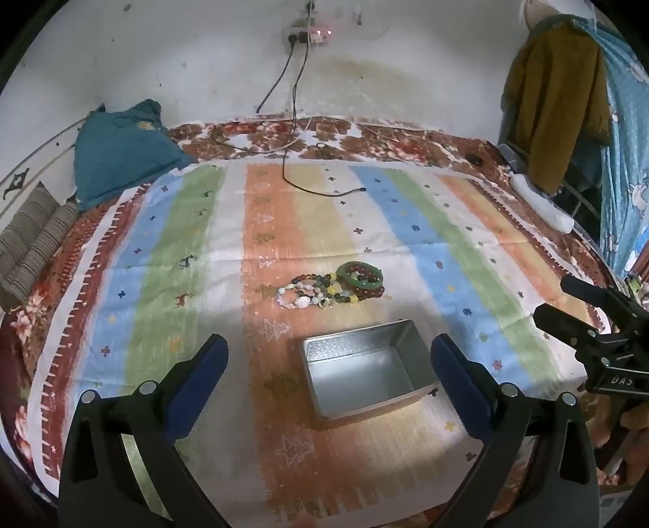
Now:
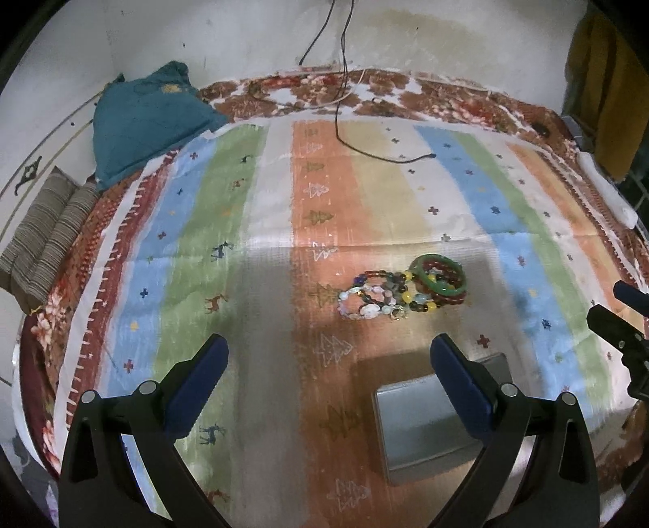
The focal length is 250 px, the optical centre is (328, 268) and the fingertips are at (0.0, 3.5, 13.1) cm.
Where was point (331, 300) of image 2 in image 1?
[272, 295]
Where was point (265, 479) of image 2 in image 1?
[220, 436]
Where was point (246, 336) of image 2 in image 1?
[206, 322]
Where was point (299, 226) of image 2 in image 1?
[249, 244]
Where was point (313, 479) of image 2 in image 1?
[261, 433]
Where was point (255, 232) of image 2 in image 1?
[215, 248]
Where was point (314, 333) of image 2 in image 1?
[259, 318]
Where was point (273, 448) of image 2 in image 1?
[226, 407]
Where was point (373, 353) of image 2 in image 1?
[306, 332]
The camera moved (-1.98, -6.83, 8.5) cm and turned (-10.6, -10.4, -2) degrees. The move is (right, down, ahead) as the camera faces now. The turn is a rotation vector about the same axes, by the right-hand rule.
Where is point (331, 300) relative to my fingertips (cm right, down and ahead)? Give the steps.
Same point in image 1: (272, 295)
Lens distortion: small
Corrected for the turn = (272, 295) rotated by (10.6, 10.4, 2) degrees = (318, 247)
Parallax in y = 247 - 300 = -53 px
Pixels from centre = 247 - 268 = -21 px
Depth = (focal length * move down - pixels from centre * move ahead) / parallax = (250 * (-6.83) - (-21) * 8.5) / (-53) = (-1707.5 - (-178.5)) / (-53) = -1529 / (-53) = 28.8 cm
Right of the camera = (x - centre x) * depth / focal length = (331 - 328) * 28.8 / 250 = 0.3 cm
Down from the camera = (y - centre y) * depth / focal length = (300 - 268) * 28.8 / 250 = 3.7 cm
Offset = (right, down, depth) - fingertips = (0.3, 3.7, 28.8) - (0.0, 3.5, 13.1) = (0.3, 0.2, 15.7) cm
Is that point where the fingertips would close? no
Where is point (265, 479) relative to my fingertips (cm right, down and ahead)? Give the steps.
Same point in image 1: (220, 436)
Lens distortion: too large to triangulate
Estimated depth ~ 17.5 cm
Right of the camera ~ -6.3 cm
Down from the camera ~ 20.8 cm
Offset = (right, down, depth) - fingertips = (-6.3, 20.8, 17.5) - (0.0, 3.5, 13.1) = (-6.3, 17.3, 4.4) cm
Is that point where the fingertips would close? no
